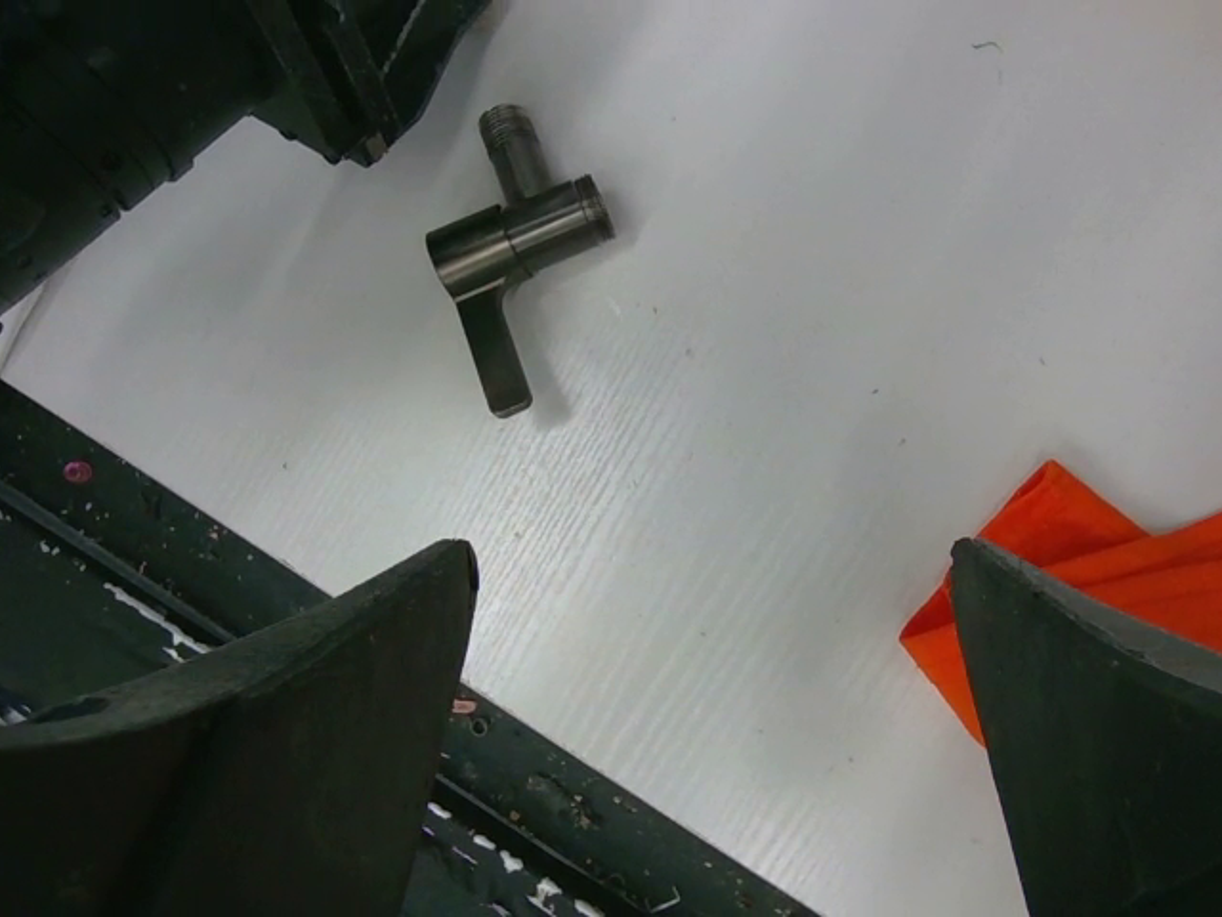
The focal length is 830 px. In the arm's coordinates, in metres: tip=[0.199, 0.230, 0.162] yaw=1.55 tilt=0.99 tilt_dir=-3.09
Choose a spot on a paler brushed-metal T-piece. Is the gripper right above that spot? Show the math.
Paler brushed-metal T-piece: pixel (510, 239)
Where the gripper would land: (761, 547)
Error right in the picture ≈ -0.087 m
Error up in the picture ≈ 0.110 m
Picture right, in the arm's axes = (cos(yaw), sin(yaw)) = (cos(1.55), sin(1.55)) = (0.021, 1.000)
Picture up, in the arm's axes = (-sin(yaw), cos(yaw)) = (-1.000, 0.021)
Move = error right * picture right + error up * picture up = -0.087 * (0.021, 1.000) + 0.110 * (-1.000, 0.021) = (-0.112, -0.085) m
Goal = tip + move = (0.199, 0.230) + (-0.112, -0.085) = (0.087, 0.145) m
Distance to move = sqrt((-0.112)^2 + (-0.085)^2) = 0.141 m
Lined up (within 0.02 m)? 0.141 >= 0.02, so no
